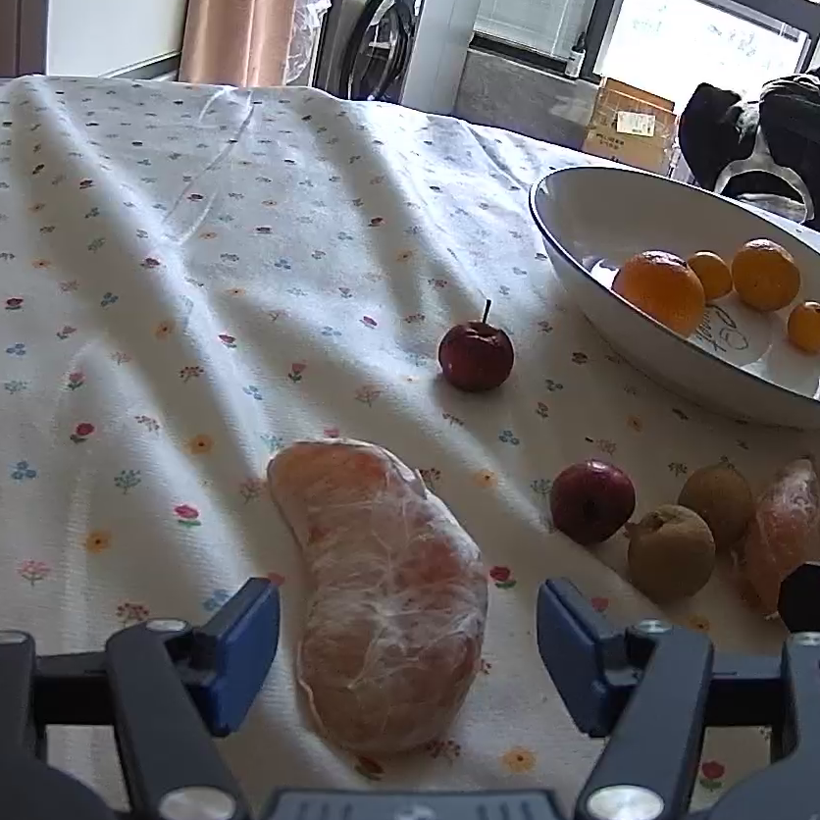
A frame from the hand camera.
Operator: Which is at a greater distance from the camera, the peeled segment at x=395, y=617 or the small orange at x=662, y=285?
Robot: small orange
